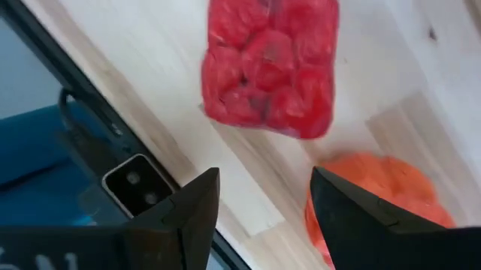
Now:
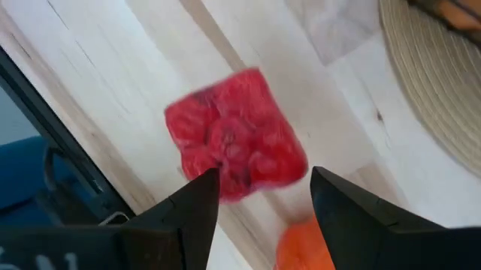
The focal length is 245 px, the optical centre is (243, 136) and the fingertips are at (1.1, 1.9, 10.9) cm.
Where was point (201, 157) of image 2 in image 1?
[229, 65]
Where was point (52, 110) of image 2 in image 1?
[66, 53]
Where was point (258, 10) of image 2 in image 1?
out of view
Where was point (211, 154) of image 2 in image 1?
[241, 67]
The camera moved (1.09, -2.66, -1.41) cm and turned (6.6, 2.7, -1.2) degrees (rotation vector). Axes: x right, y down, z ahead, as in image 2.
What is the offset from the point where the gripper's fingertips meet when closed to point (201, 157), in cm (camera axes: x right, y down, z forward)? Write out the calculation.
Match in image 1: (229, 65)
Lens distortion: small
Corrected for the turn = (229, 65) rotated by (-6.6, -2.7, 1.2) degrees = (219, 94)
Disparity in y = 94 - 157 = -63 px
Pixels from centre = 94 - 136 = -42 px
Depth = (focal length * move down - pixels from centre * move ahead) / disparity = (245 * (-2.66) - (-42) * (-1.41)) / (-63) = (-651.7 - 59.22) / (-63) = -710.92 / (-63) = 11.3 cm
Right of the camera = (x - centre x) * depth / focal length = (201 - 243) * 11.3 / 245 = -1.9 cm
Down from the camera = (y - centre y) * depth / focal length = (157 - 136) * 11.3 / 245 = 1.0 cm
From the fingertips = (right, down, depth) - fingertips = (-1.9, 1.0, 11.3) - (1.1, 1.9, 10.9) = (-3.0, -0.9, 0.4) cm
Would the fingertips close on that exact spot? maybe
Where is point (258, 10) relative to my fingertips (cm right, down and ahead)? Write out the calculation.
Match in image 1: out of view, so can't triangulate
Depth: about 15.9 cm
Right of the camera = (x - centre x) * depth / focal length = (258 - 243) * 15.9 / 245 = 1.0 cm
Down from the camera = (y - centre y) * depth / focal length = (10 - 136) * 15.9 / 245 = -8.2 cm
From the fingertips = (right, down, depth) - fingertips = (1.0, -8.2, 15.9) - (1.1, 1.9, 10.9) = (-0.1, -10.1, 5.0) cm
Would the fingertips close on that exact spot? no
